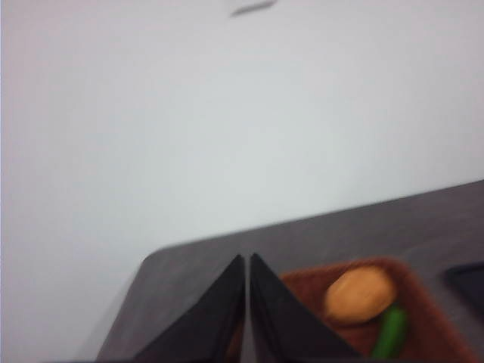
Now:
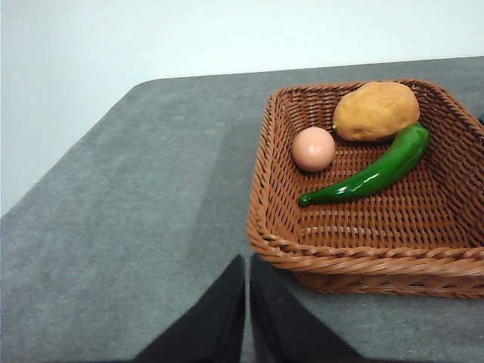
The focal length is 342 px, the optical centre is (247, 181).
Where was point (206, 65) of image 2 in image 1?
[203, 232]
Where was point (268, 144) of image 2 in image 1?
hidden
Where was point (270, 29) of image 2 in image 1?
[254, 196]
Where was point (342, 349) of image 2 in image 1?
on the gripper
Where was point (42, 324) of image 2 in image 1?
out of view
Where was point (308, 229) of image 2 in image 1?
out of view
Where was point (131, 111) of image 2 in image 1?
[145, 297]
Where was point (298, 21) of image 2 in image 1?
[276, 187]
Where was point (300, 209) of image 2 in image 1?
out of view
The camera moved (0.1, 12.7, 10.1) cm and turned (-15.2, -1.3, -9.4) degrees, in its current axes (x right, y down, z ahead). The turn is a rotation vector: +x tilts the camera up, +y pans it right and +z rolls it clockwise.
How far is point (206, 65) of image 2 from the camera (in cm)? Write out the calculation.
In image 1: (203, 232)
Lens distortion: small
Without the rotation = (203, 232) rotated by (15.2, 1.3, 9.4) degrees = (211, 134)
Shift in y = 134 - 65 = 69 px
Pixels from centre = 134 - 181 = -47 px
Depth = (focal length * move down - pixels from centre * move ahead) / shift = (342 * 12.7 - (-47) * 10.1) / 69 = (4343.4 - (-474.7)) / 69 = 4818.1 / 69 = 69.8 cm
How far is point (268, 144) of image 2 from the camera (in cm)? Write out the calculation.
In image 1: hidden, so can't triangulate
Depth: about 30.9 cm
